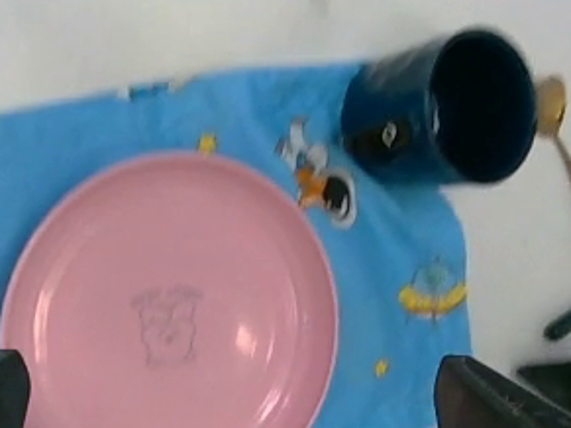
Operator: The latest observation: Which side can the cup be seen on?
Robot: Right
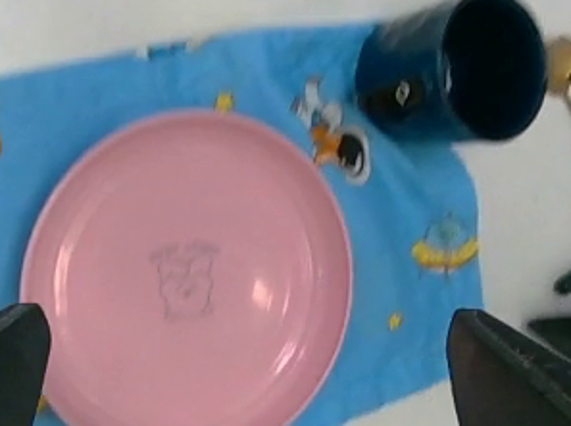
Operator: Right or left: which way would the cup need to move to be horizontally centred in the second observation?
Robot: Left
